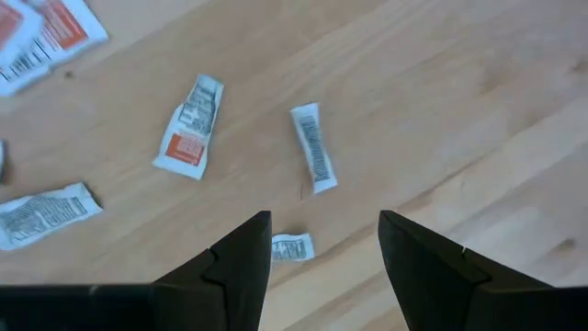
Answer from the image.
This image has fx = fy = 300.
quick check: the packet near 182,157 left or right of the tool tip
left
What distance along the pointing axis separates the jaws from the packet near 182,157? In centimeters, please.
7.7 cm
